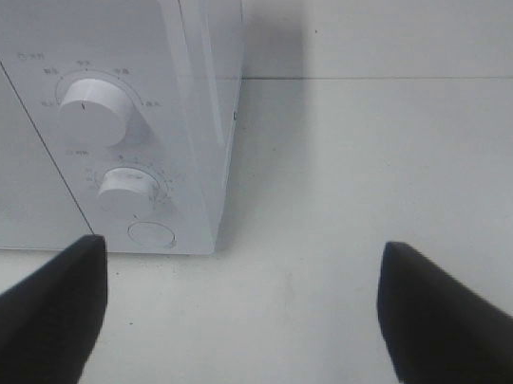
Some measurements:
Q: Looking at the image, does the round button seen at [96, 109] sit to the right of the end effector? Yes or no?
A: No.
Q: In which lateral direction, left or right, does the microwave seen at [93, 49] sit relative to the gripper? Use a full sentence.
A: The side of the gripper that the microwave seen at [93, 49] is on is the left.
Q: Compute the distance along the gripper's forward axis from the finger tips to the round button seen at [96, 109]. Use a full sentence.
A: The gripper's remaining advance to be level with the round button seen at [96, 109] is 137 mm.
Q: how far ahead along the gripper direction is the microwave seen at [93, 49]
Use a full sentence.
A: The approach depth from the fingertips to the microwave seen at [93, 49] is about 139 mm.
